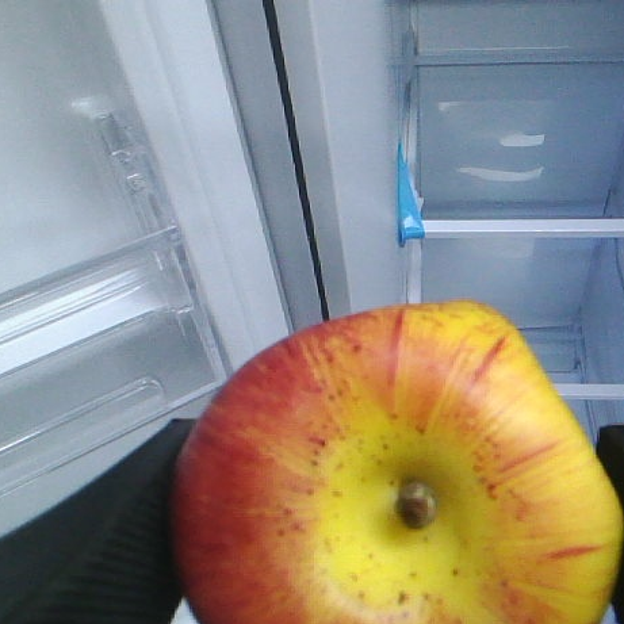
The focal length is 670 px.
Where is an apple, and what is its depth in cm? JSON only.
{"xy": [399, 474], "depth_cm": 9.4}
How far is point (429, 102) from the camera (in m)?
0.876
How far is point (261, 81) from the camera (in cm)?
31.1
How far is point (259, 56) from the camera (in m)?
0.305
